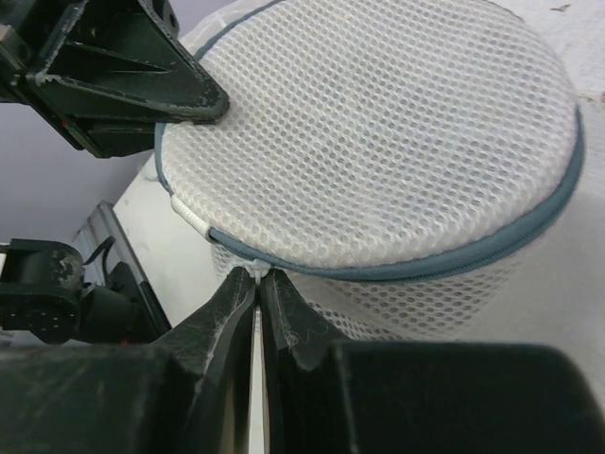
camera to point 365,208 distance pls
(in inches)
5.7 inches.
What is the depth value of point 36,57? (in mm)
170 millimeters.
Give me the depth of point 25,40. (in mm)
167 millimeters.
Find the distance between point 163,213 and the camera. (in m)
0.545 meters.
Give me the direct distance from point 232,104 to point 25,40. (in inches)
3.7 inches.
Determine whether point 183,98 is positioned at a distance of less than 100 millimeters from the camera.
No.
